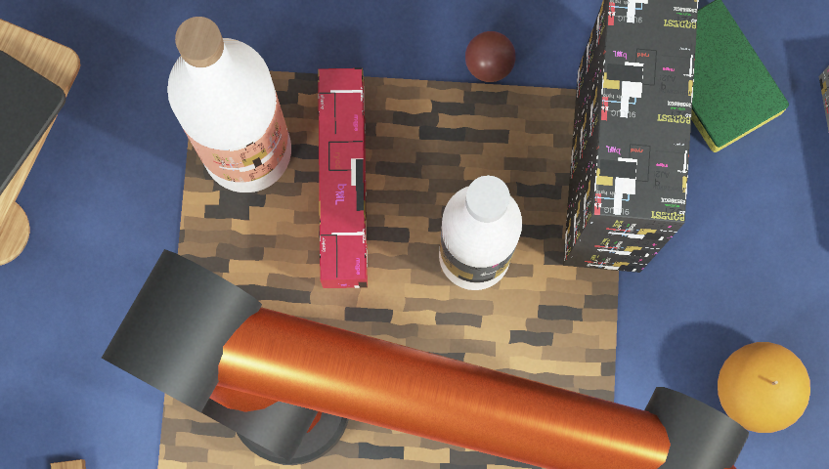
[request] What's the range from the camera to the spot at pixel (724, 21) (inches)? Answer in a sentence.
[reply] Along the camera's viewing axis, the spot at pixel (724, 21) is 51 in out.
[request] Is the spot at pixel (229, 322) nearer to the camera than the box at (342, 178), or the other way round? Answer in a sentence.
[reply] Checking the box at (342, 178) against the spot at pixel (229, 322), the one with less depth is the spot at pixel (229, 322).
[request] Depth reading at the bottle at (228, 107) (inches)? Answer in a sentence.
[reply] In this image, the depth of the bottle at (228, 107) is roughly 43 in.
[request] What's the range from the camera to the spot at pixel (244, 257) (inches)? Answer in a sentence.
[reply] The spot at pixel (244, 257) lies at roughly 51 in from the camera.
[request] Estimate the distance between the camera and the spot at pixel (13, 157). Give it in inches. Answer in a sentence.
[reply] In this image, the depth of the spot at pixel (13, 157) is roughly 46 in.
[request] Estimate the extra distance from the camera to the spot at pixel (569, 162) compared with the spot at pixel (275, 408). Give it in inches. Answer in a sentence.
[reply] The depth of the spot at pixel (569, 162) exceeds that of the spot at pixel (275, 408) by 10 in.
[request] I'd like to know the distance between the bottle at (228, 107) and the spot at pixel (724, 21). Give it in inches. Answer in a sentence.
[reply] The bottle at (228, 107) and the spot at pixel (724, 21) sit about 18 in from each other.
